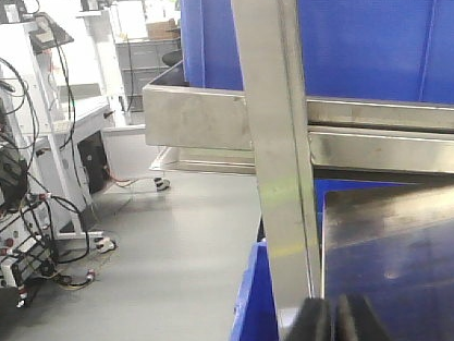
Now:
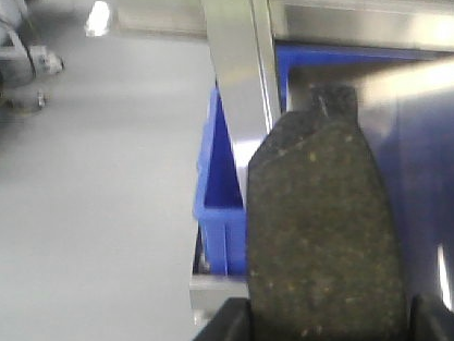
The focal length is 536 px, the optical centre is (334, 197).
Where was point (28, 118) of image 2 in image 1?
[76, 291]
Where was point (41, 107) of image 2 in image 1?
[90, 281]
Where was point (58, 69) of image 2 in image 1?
[110, 247]
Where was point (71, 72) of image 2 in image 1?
[122, 251]
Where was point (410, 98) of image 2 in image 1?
[439, 210]
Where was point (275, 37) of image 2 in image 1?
[314, 164]
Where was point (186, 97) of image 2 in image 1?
[226, 271]
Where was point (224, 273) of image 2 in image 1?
out of view
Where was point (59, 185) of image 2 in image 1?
out of view
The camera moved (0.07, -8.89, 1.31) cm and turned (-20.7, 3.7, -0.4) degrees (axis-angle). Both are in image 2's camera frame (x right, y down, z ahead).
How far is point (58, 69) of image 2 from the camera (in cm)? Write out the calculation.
Match in image 1: (110, 247)
Lens distortion: small
Corrected for the turn = (110, 247) rotated by (20.7, -3.7, 0.4) degrees = (60, 46)
Disparity in y = 46 - 69 = -23 px
Pixels from centre = 46 - 197 = -151 px
Depth = (focal length · move down - pixels from centre · move ahead) / disparity = (536 · (-8.89) - (-151) · 1.31) / (-23) = (-4765.04 - (-197.81)) / (-23) = -4567.23 / (-23) = 198.6 cm
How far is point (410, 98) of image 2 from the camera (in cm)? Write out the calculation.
Match in image 1: (439, 210)
Lens distortion: small
Corrected for the turn = (439, 210) rotated by (20.7, -3.7, 0.4) degrees = (409, 11)
Disparity in y = 11 - 98 = -87 px
Pixels from centre = 11 - 197 = -186 px
Depth = (focal length · move down - pixels from centre · move ahead) / disparity = (536 · (-8.89) - (-186) · 1.31) / (-87) = (-4765.04 - (-243.66)) / (-87) = -4521.38 / (-87) = 52.0 cm
